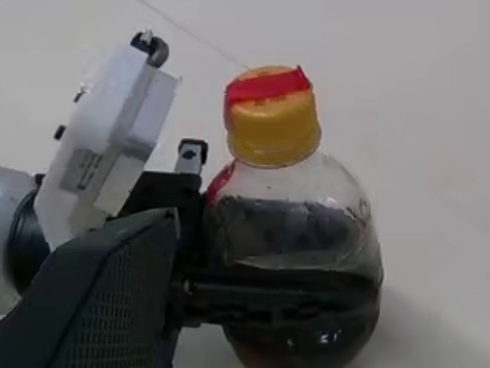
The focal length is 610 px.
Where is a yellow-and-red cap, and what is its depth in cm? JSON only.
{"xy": [272, 115], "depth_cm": 19.4}
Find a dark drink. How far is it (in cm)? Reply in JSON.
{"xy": [307, 350], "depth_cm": 23.9}
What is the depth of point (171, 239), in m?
0.101
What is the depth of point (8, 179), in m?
0.248
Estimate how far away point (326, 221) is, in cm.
21.9
